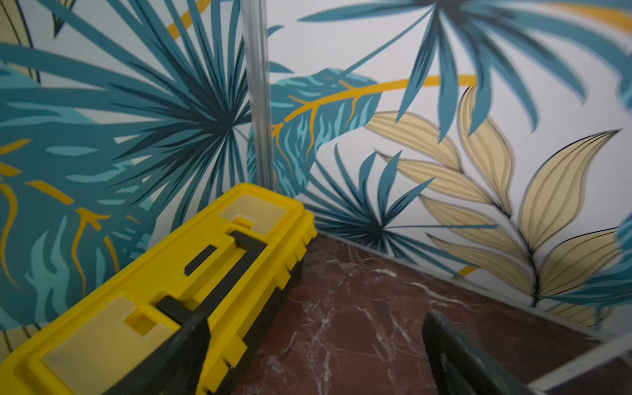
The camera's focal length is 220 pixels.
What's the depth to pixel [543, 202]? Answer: ~39.1cm.
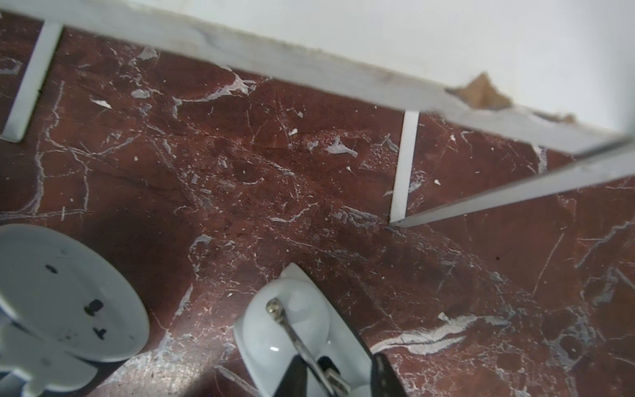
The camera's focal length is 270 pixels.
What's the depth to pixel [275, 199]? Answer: ~21.4cm.
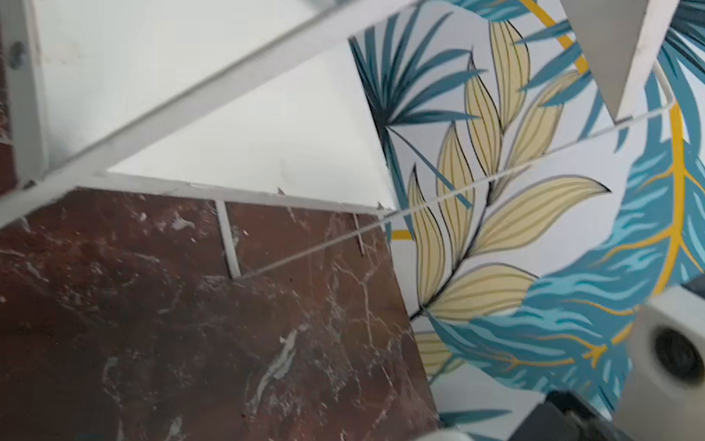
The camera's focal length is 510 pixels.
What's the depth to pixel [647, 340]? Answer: ~20.5cm.
